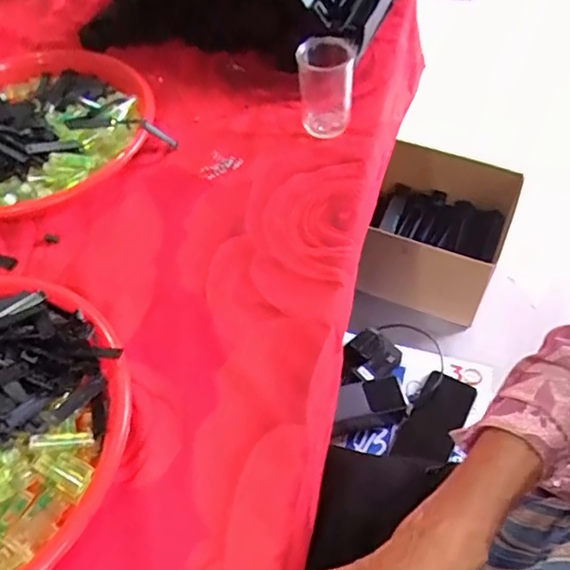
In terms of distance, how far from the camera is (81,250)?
0.499 metres

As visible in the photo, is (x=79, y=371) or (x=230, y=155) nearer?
(x=79, y=371)

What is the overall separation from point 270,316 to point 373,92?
267 mm

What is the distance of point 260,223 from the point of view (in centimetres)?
49.9

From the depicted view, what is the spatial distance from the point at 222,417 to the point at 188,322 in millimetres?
84

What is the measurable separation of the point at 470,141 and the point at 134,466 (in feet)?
2.552

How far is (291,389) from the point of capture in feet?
1.337

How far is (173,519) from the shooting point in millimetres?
361

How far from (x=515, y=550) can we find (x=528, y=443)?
6.5 centimetres

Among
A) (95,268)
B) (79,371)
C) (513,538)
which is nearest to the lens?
(513,538)

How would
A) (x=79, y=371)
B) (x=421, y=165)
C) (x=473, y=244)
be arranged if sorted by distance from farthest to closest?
(x=473, y=244) > (x=421, y=165) > (x=79, y=371)

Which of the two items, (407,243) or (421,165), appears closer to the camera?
(407,243)

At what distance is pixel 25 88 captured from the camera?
644 mm

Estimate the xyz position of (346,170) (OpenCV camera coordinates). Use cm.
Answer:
(5.9, -11.0, 54.0)

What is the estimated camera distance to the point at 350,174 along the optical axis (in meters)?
0.536

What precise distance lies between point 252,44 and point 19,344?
1.292 feet

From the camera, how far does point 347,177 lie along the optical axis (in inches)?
21.08

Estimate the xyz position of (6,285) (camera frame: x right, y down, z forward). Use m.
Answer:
(-0.222, 0.000, 0.449)

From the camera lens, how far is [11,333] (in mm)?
402

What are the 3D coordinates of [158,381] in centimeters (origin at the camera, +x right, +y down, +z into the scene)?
(-9.5, 7.2, 42.2)

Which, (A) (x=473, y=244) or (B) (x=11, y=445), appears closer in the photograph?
(B) (x=11, y=445)

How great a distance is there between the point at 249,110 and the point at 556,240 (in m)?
0.502

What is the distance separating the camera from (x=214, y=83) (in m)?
0.621
